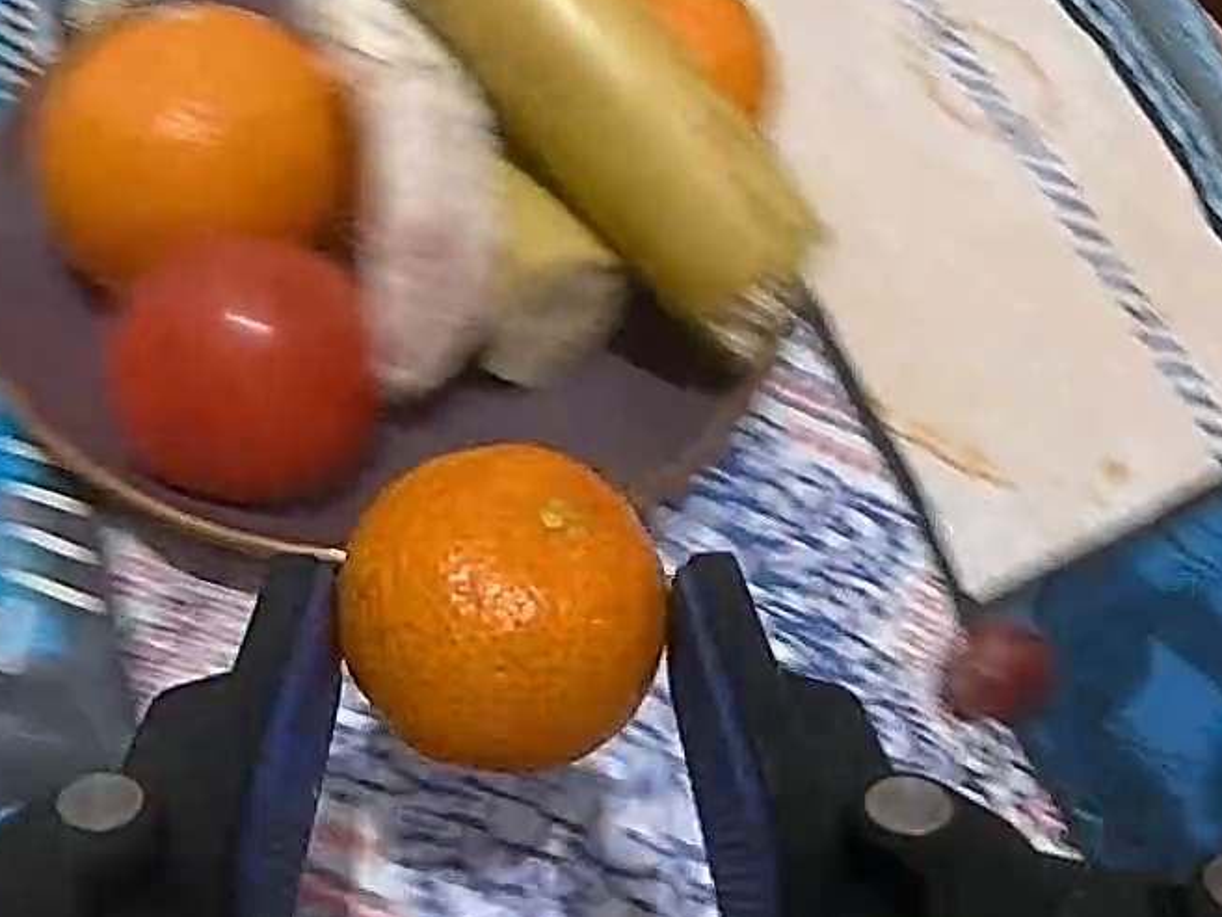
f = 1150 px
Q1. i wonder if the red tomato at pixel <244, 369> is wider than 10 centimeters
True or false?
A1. false

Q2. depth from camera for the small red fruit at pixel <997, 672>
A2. 20.9 centimeters

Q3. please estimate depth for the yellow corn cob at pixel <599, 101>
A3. 21.7 centimeters

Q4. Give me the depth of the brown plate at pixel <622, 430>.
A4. 23.3 centimeters

